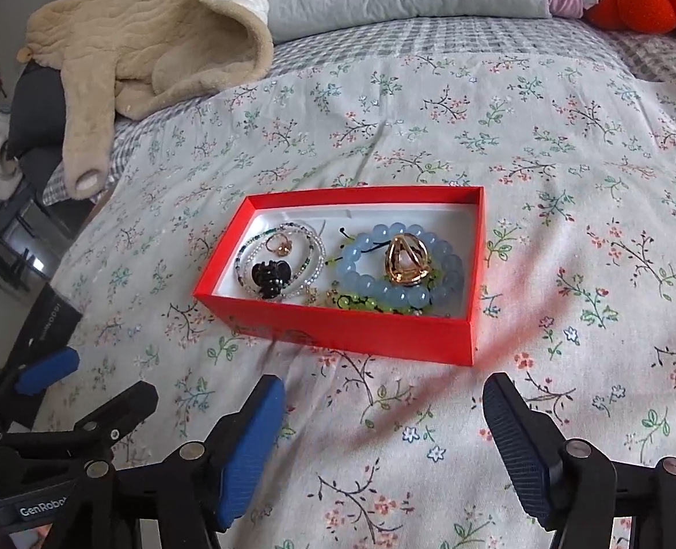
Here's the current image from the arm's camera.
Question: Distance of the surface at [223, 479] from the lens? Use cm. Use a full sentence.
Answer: The distance from the camera to the surface at [223, 479] is 6.7 centimetres.

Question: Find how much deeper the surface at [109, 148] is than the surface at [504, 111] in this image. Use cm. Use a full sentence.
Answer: Depth-wise, the surface at [109, 148] exceeds the surface at [504, 111] by 39.4 centimetres.

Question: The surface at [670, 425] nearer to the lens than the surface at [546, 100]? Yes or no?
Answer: Yes

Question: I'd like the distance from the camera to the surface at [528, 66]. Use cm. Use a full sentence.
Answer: In camera coordinates, the surface at [528, 66] has a depth of 32.4 centimetres.

